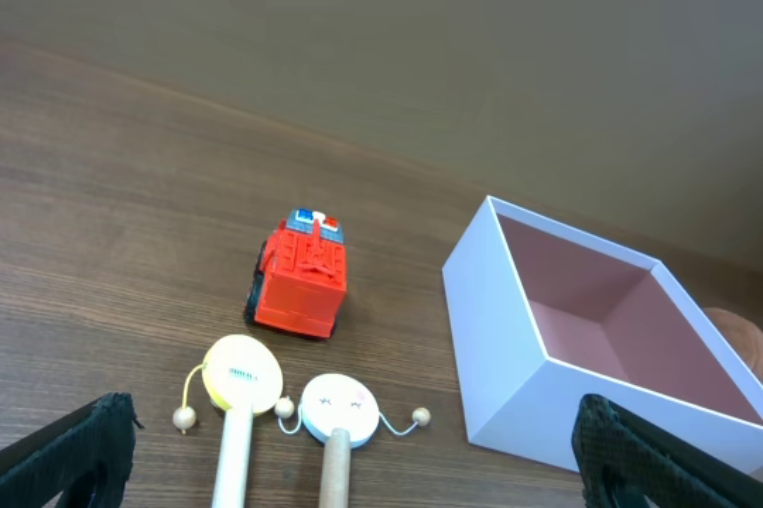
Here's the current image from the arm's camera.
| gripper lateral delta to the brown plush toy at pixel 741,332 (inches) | right: 13.1 |
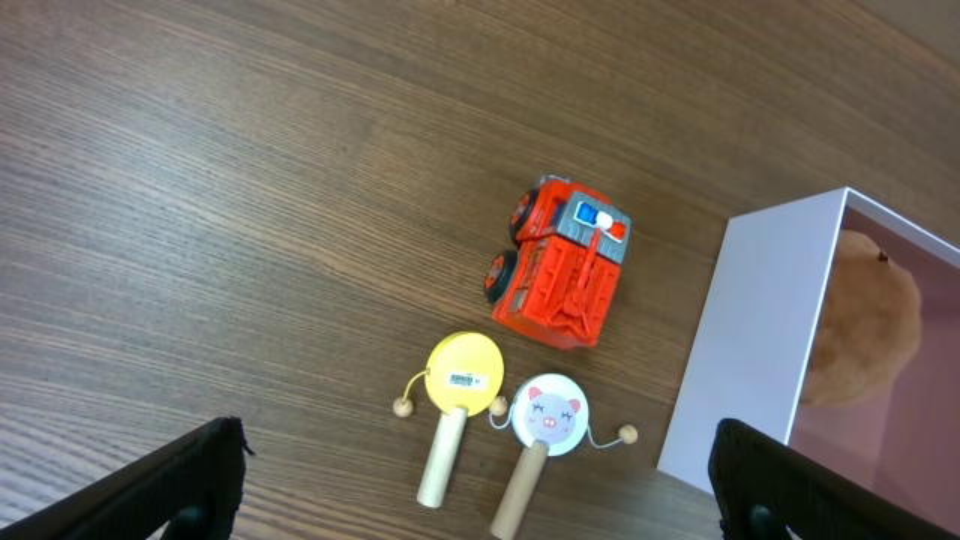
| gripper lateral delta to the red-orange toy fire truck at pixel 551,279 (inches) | right: 1.4 |
